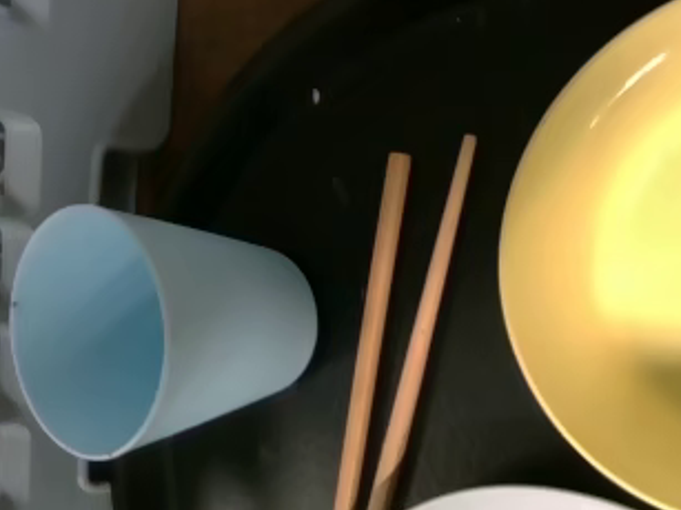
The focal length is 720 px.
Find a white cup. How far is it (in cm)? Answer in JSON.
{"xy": [116, 375], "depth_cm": 25.6}
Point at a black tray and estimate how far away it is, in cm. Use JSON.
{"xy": [435, 54], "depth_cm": 24.4}
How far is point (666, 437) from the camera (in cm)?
19.0
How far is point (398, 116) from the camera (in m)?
0.25
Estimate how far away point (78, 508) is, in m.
0.31
